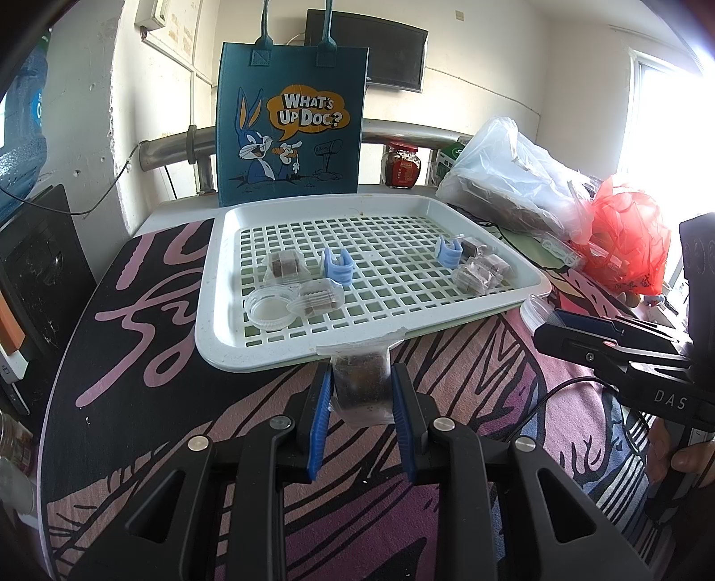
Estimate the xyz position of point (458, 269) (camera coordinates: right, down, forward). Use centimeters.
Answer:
(9.4, -2.9, 24.8)

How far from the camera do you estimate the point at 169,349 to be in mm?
170

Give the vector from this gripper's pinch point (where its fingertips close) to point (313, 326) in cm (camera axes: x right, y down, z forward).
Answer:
(-3.2, -1.6, 6.5)

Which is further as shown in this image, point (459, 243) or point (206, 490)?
point (459, 243)

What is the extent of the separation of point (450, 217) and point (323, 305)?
0.260m

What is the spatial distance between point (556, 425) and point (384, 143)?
601mm

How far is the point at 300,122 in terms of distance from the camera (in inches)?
15.39

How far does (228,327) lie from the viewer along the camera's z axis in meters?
0.175

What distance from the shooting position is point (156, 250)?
0.278 metres

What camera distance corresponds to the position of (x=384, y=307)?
21.7cm

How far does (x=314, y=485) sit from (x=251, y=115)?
48.5 centimetres

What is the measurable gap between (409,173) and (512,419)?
1.731 ft

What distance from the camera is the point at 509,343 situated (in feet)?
0.698

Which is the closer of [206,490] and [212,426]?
[206,490]

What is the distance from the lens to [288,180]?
43.9 cm

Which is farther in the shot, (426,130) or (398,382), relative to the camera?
(426,130)

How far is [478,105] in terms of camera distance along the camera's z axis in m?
1.513

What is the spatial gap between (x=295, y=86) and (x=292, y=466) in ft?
1.644

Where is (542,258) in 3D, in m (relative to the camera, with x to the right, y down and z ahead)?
(0.285, -0.065, 0.356)

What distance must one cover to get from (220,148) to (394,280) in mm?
359

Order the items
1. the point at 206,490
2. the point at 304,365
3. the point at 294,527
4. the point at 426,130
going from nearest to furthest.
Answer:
the point at 206,490, the point at 294,527, the point at 304,365, the point at 426,130

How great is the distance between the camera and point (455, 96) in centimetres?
143.3

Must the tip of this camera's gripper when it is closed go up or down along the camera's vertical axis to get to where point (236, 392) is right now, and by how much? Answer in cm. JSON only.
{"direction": "down", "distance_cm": 2.4}

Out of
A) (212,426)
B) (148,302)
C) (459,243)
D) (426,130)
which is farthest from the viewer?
(426,130)

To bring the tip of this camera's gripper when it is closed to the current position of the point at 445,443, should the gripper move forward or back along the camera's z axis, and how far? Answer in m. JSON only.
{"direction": "back", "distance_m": 0.061}

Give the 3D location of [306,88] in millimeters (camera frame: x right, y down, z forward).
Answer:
(-89, -356, 356)

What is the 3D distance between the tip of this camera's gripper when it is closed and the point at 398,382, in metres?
0.031
